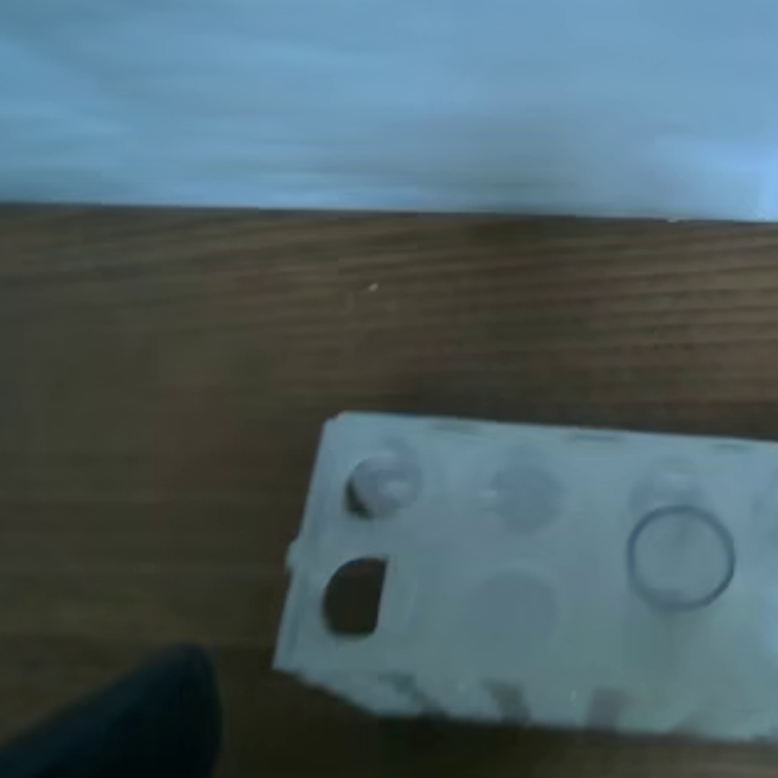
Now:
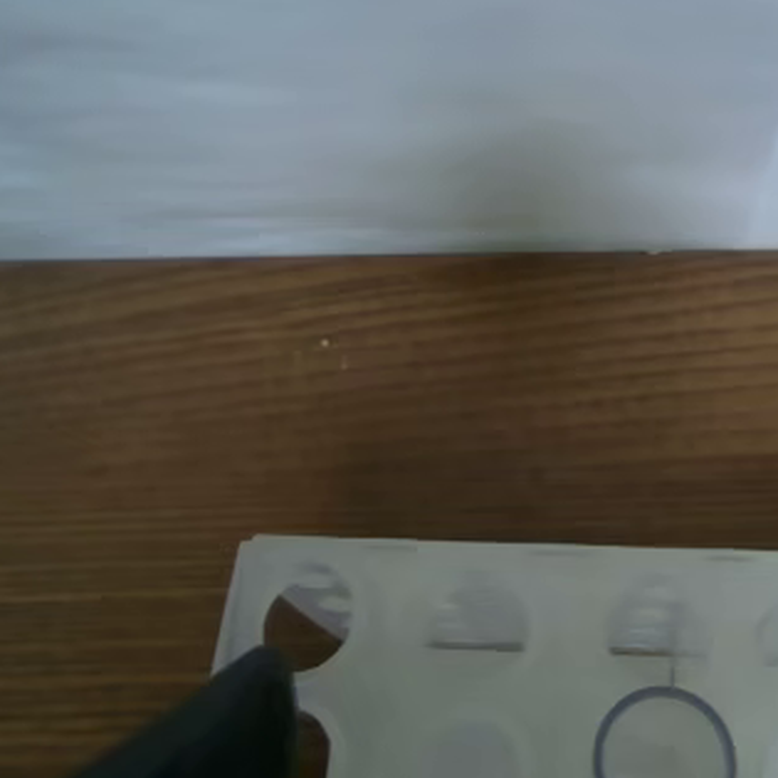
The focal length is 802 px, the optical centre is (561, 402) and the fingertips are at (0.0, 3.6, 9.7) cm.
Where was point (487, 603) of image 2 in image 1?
[532, 477]
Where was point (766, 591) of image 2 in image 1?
[761, 474]
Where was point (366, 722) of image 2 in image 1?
[428, 564]
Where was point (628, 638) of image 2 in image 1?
[649, 505]
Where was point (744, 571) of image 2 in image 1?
[743, 458]
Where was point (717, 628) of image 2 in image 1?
[722, 503]
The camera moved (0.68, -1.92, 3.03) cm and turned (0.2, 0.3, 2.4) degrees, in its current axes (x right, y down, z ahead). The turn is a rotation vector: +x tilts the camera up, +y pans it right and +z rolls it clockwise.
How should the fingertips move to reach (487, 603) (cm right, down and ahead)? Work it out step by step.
In image 1: (532, 477)
Lens distortion: small
Without the rotation = (532, 477) rotated by (-0.2, -0.3, -2.4) degrees = (531, 481)
Parallax in y = 481 − 603 = -122 px
Pixels from centre = 481 − 402 = 79 px
Depth = (focal length × move down − pixels from centre × move ahead) / parallax = (802 × (-1.92) − 79 × 3.03) / (-122) = (-1539.84 − 239.37) / (-122) = -1779.21 / (-122) = 14.6 cm
Right of the camera = (x − centre x) × depth / focal length = (487 − 561) × 14.6 / 802 = -1.3 cm
Down from the camera = (y − centre y) × depth / focal length = (603 − 402) × 14.6 / 802 = 3.7 cm
Offset = (right, down, depth) − fingertips = (-1.3, 3.7, 14.6) − (0.0, 3.6, 9.7) = (-1.3, 0.1, 4.9) cm
Is that point where the fingertips would close? no
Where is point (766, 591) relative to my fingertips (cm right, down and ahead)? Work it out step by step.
In image 1: (761, 474)
Lens distortion: small
Without the rotation = (761, 474) rotated by (-0.2, -0.3, -2.4) degrees = (759, 468)
Parallax in y = 468 − 591 = -123 px
Pixels from centre = 468 − 402 = 66 px
Depth = (focal length × move down − pixels from centre × move ahead) / parallax = (802 × (-1.92) − 66 × 3.03) / (-123) = (-1539.84 − 199.98) / (-123) = -1739.82 / (-123) = 14.1 cm
Right of the camera = (x − centre x) × depth / focal length = (766 − 561) × 14.1 / 802 = 3.6 cm
Down from the camera = (y − centre y) × depth / focal length = (591 − 402) × 14.1 / 802 = 3.3 cm
Offset = (right, down, depth) − fingertips = (3.6, 3.3, 14.1) − (0.0, 3.6, 9.7) = (3.6, -0.3, 4.4) cm
Is that point where the fingertips would close? no
